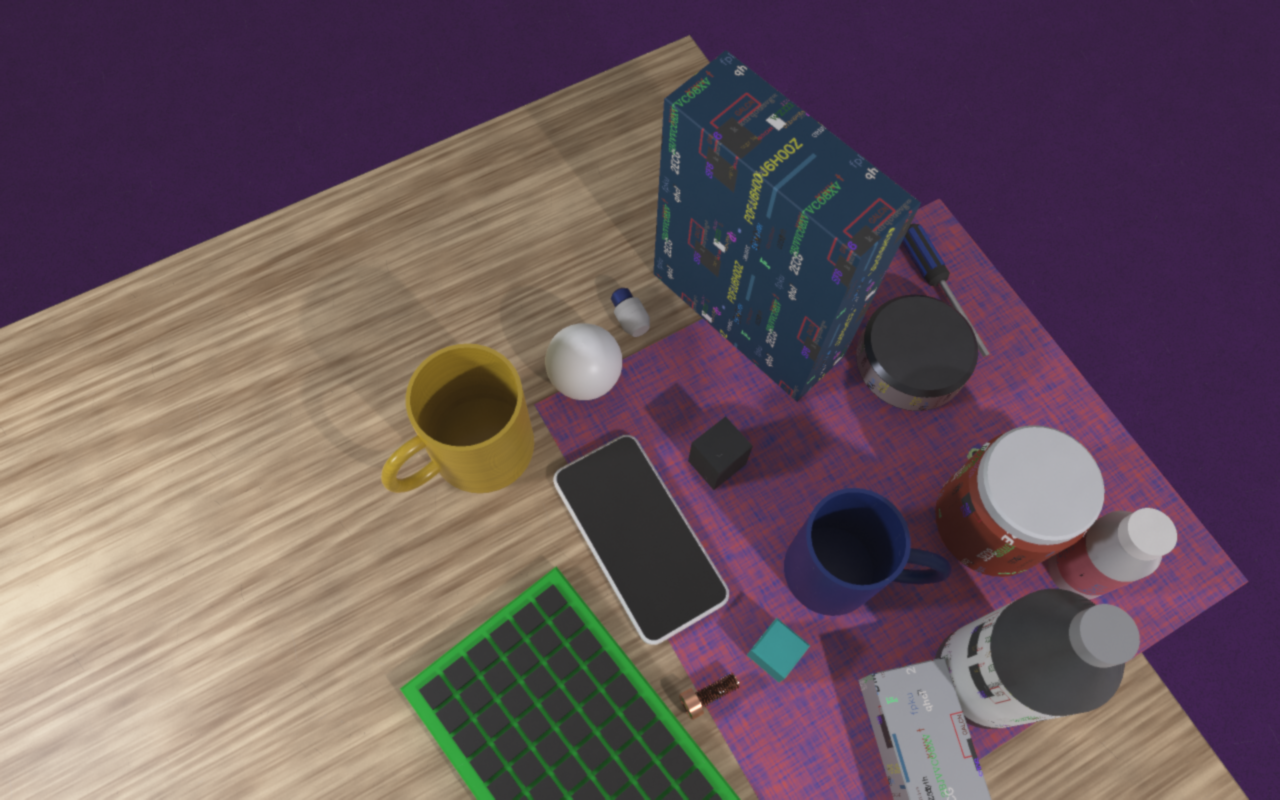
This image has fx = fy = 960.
* **deeper of the bottle at (1114, 552) and the plug at (630, 312):** The plug.
* **deeper of the mug at (465, 414) and the spot at (1086, 460):** The mug at (465, 414).
* **deeper of the spot at (657, 148) and the ball at (583, 361):** The spot at (657, 148).
* **deeper of the spot at (455, 506) and the spot at (1229, 423):** The spot at (1229, 423).
* **the spot at (917, 728) camera depth:** 607 mm.
* **camera range to the spot at (916, 625):** 669 mm.
